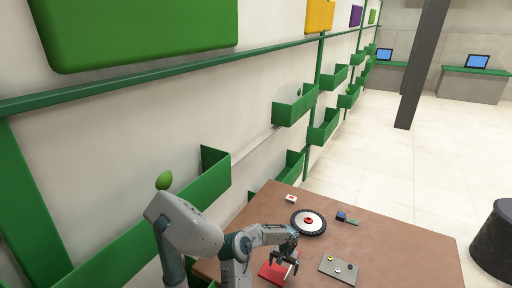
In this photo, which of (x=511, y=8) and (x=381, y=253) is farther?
(x=511, y=8)

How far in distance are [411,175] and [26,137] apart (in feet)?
12.98

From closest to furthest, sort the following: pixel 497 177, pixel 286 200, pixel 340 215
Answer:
pixel 340 215, pixel 286 200, pixel 497 177

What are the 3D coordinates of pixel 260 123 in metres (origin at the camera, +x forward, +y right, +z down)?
(1.791, 0.032, -0.144)

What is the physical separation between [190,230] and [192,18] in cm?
81.7

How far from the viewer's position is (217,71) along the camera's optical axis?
1.23m

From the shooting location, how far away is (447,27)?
6978 mm

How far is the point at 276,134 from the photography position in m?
2.12

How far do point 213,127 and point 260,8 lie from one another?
2.410 ft

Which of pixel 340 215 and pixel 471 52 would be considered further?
pixel 471 52

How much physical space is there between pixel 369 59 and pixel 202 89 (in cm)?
665.8

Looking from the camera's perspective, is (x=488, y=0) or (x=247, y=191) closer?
(x=247, y=191)

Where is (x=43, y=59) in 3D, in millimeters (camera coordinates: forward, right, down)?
(619, -517, -206)

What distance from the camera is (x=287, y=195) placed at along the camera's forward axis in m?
1.74

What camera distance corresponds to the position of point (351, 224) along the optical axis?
1.54m

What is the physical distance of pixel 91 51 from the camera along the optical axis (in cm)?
68.2

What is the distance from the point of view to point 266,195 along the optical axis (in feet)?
5.86

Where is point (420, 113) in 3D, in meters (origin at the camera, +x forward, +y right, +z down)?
(5.747, 3.714, -0.689)

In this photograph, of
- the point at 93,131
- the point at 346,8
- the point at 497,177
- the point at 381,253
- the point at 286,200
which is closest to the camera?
the point at 93,131

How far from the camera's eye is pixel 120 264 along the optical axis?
0.75m

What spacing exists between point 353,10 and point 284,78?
7.665 feet

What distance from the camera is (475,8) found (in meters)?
6.57

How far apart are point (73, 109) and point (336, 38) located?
3125 mm
